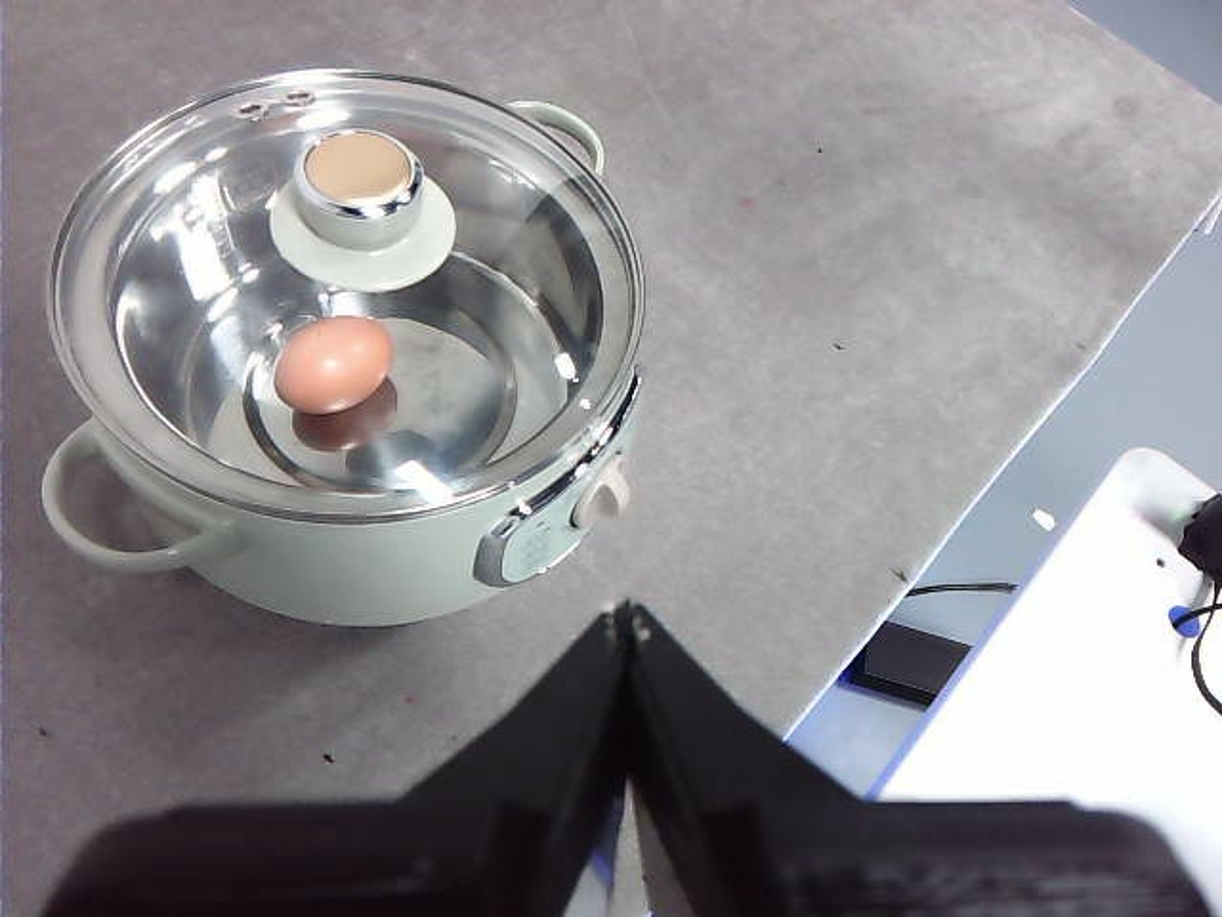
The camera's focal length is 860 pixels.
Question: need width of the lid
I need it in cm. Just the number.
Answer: 24.3

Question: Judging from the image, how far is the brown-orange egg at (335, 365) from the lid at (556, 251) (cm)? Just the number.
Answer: 13.3

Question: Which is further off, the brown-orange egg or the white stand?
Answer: white stand

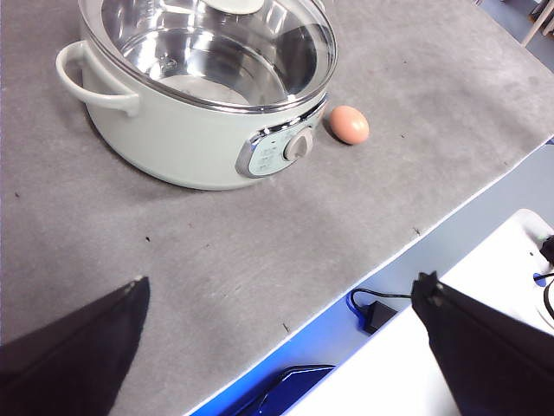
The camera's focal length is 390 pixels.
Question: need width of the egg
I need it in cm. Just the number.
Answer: 6.3

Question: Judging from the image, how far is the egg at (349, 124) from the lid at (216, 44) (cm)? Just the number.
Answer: 19.6

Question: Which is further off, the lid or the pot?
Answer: lid

